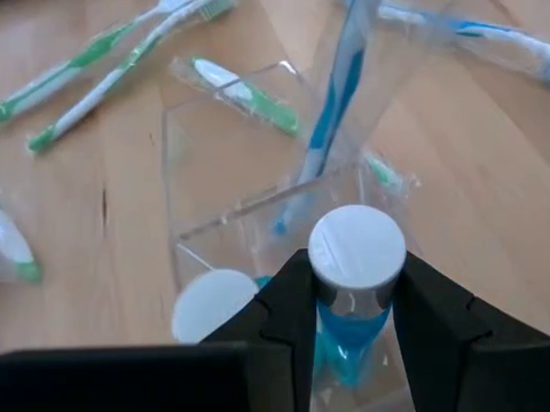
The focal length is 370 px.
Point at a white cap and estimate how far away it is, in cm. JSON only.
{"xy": [214, 296], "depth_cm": 9.0}
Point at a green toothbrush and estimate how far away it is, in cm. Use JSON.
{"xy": [56, 78], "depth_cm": 27.4}
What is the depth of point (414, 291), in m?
0.082
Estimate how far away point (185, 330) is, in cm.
8.7
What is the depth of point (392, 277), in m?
0.082
